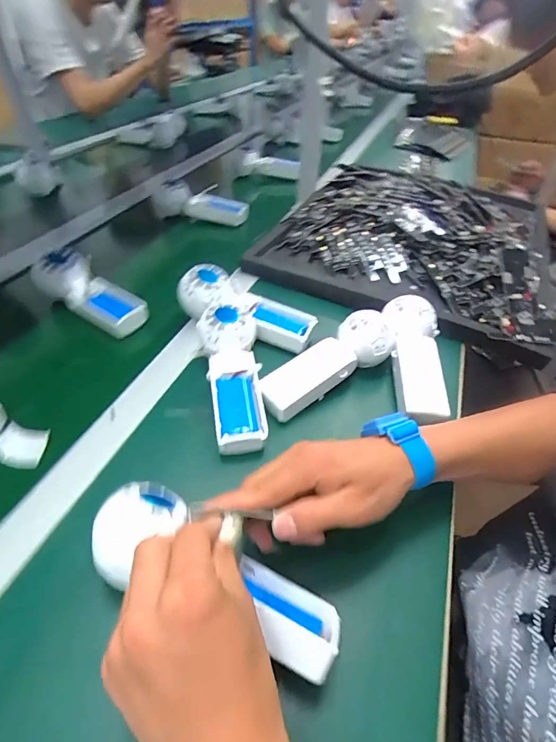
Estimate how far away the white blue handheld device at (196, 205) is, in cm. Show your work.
Edges: (151, 196), (249, 209)
Actual size ~ 18.6 cm
Size in the image = sqrt((249 - 151)**2 + (209 - 196)**2) = 99 px
Focal length ~ 400 px
Depth = focal length * actual size / size in the image = 400 * 18.6 / 99 = 75.2 cm
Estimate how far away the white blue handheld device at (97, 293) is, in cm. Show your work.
Edges: (41, 258), (139, 328)
Actual size ~ 15.7 cm
Size in the image = sqrt((139 - 41)**2 + (328 - 258)**2) = 120 px
Depth = focal length * actual size / size in the image = 400 * 15.7 / 120 = 52.3 cm
